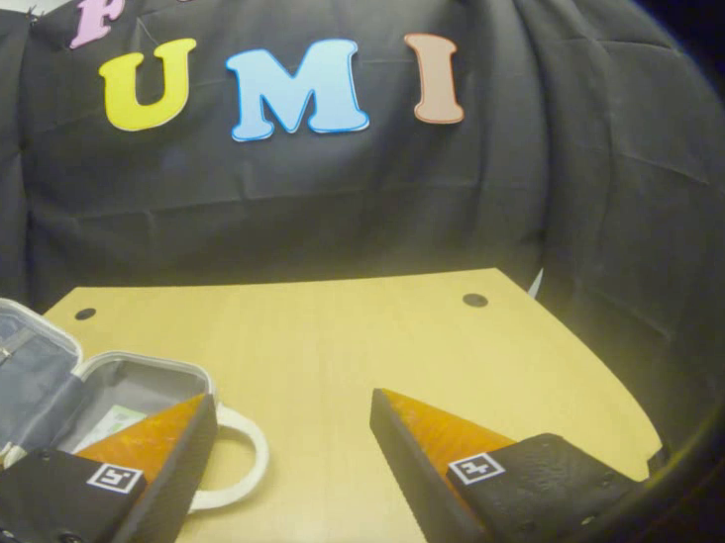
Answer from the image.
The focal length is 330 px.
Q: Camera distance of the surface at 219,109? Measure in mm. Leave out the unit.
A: 622
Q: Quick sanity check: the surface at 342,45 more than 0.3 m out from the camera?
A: Yes.
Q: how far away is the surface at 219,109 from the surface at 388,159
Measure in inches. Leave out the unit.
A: 17.6
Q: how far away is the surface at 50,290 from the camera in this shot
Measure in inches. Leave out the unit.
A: 26.0
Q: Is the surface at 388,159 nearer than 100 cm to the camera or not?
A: Yes.
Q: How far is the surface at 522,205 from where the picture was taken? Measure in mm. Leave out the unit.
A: 818
